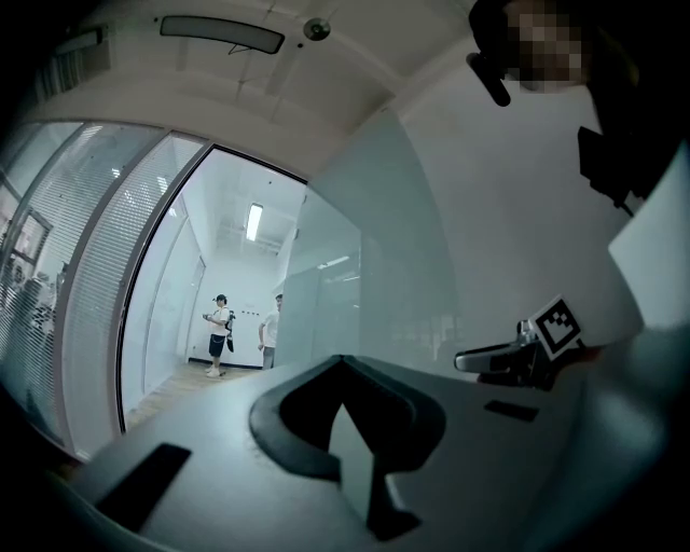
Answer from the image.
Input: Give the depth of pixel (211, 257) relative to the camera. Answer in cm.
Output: Measured from the camera, pixel (211, 257) is 346.6 cm away.
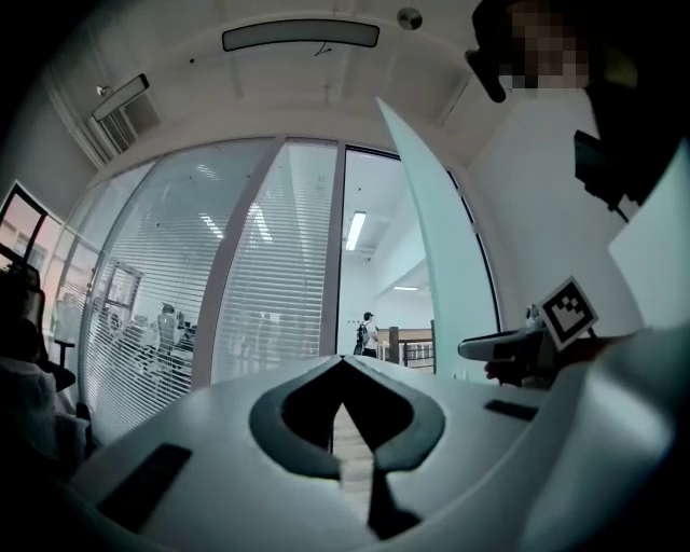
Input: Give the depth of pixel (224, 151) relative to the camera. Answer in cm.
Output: Measured from the camera, pixel (224, 151) is 81.7 cm away.
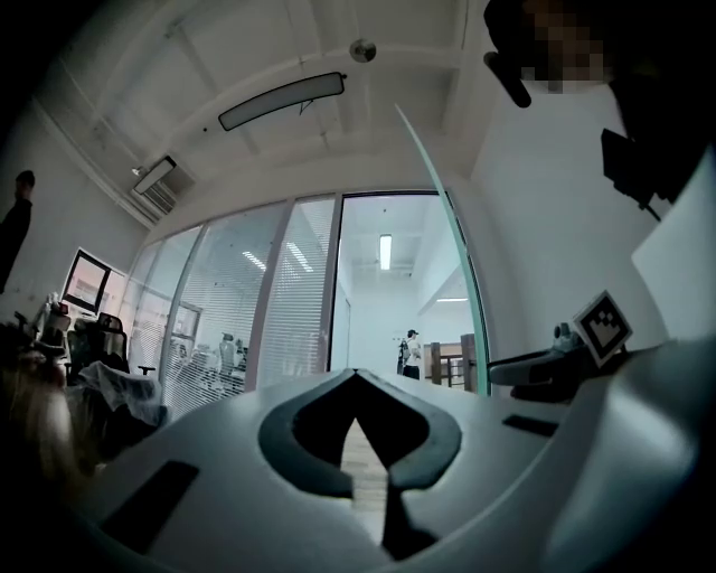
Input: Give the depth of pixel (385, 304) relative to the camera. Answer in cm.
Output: Measured from the camera, pixel (385, 304) is 461.6 cm away.
